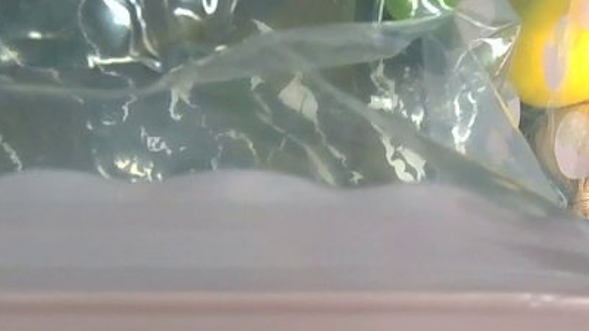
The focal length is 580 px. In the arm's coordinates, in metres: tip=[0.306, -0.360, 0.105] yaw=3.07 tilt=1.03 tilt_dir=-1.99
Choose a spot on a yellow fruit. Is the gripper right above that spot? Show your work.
Yellow fruit: at (583, 16)
Where the gripper would land: (239, 285)
Error right in the picture ~ 0.125 m
Error up in the picture ~ 0.115 m
Picture right, in the arm's axes = (cos(yaw), sin(yaw)) = (cos(3.07), sin(3.07)) = (-0.997, 0.072)
Picture up, in the arm's axes = (-sin(yaw), cos(yaw)) = (-0.072, -0.997)
Move = error right * picture right + error up * picture up = 0.125 * (-0.997, 0.072) + 0.115 * (-0.072, -0.997) = (-0.133, -0.106) m
New position = tip + move = (0.306, -0.360) + (-0.133, -0.106) = (0.173, -0.466) m
Length of the move = sqrt((-0.133)**2 + (-0.106)**2) = 0.170 m
Lined up (within 0.02 m)? 0.170 >= 0.02, so no
